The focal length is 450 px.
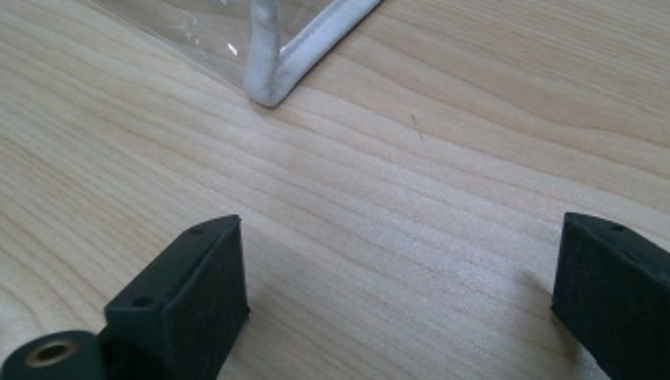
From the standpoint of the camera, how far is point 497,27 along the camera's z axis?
151mm

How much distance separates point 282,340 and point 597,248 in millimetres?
67

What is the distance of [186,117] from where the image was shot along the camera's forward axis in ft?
0.448

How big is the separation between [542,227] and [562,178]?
0.017 metres

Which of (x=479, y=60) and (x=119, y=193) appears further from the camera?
(x=479, y=60)

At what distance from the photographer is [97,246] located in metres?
0.115

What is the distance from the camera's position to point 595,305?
73 millimetres

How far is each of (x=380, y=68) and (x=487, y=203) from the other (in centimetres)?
5.7

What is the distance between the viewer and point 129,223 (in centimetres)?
11.8

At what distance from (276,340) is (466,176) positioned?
0.213 feet

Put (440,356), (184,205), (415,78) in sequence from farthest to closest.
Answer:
(415,78)
(184,205)
(440,356)

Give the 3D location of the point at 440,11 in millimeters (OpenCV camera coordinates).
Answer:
(37, -63, 157)

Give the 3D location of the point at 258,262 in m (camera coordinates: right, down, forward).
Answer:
(-0.019, 0.018, 0.110)

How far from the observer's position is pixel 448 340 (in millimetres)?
97

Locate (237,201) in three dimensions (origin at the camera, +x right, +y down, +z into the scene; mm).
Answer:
(-25, 3, 120)

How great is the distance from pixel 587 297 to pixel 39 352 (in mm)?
85

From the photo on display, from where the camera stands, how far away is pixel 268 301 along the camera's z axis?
0.105 m

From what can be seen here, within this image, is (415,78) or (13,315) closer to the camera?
(13,315)

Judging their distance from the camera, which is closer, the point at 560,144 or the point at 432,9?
the point at 560,144

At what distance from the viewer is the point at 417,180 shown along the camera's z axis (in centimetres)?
12.0

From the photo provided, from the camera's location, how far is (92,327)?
10.4 centimetres

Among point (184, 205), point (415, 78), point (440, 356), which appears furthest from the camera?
point (415, 78)

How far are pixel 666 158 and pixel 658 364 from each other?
8.3cm
